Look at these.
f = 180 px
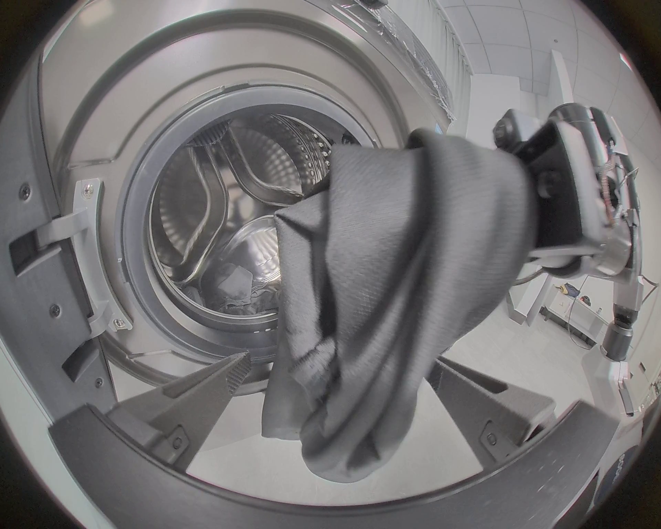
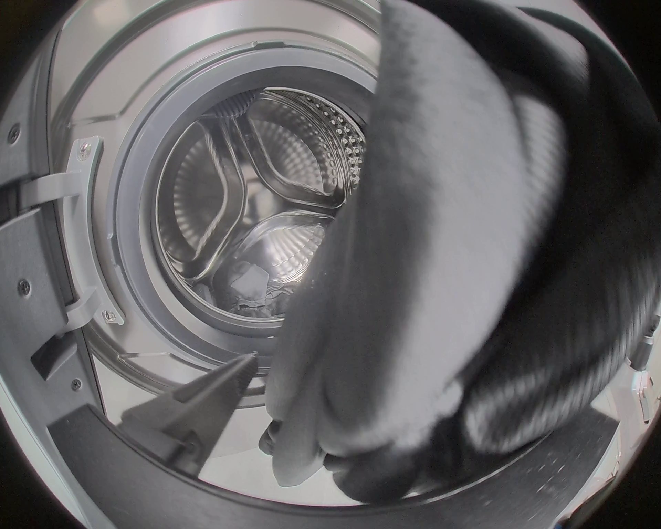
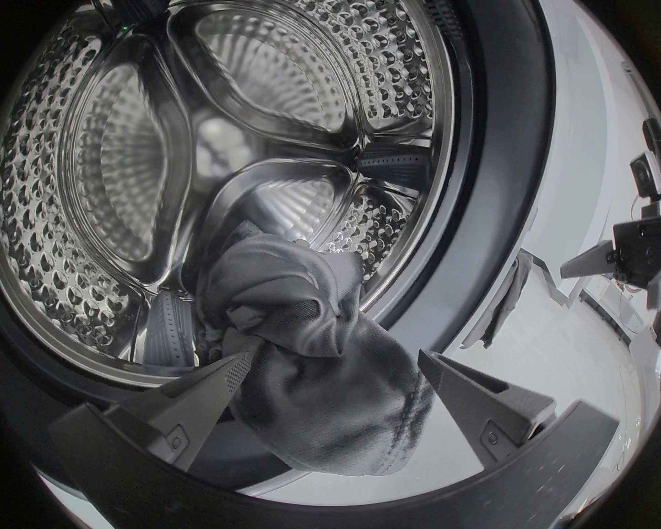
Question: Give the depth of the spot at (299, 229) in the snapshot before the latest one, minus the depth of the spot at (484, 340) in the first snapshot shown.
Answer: -35.2 centimeters.

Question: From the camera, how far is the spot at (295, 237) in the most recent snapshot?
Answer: ~36.6 centimeters.

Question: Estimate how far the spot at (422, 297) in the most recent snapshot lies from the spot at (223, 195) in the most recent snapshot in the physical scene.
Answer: ~26.4 centimeters.

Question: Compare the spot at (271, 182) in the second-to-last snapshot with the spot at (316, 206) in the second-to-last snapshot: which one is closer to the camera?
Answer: The spot at (271, 182) in the second-to-last snapshot.

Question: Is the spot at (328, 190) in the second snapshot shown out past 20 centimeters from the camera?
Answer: Yes.

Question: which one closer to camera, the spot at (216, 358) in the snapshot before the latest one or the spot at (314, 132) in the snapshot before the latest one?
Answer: The spot at (216, 358) in the snapshot before the latest one.

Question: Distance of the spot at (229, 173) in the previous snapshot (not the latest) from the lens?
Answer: ~30.3 centimeters.

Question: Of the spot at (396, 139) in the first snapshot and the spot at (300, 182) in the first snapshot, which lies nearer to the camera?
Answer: The spot at (396, 139) in the first snapshot.

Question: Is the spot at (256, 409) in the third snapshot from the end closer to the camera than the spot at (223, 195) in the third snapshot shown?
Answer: No.

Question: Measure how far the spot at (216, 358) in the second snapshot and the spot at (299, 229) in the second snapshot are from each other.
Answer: ~38.1 centimeters.

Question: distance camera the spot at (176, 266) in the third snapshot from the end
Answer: ~34.4 centimeters.

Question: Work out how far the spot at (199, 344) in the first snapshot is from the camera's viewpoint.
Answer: ~15.6 centimeters.

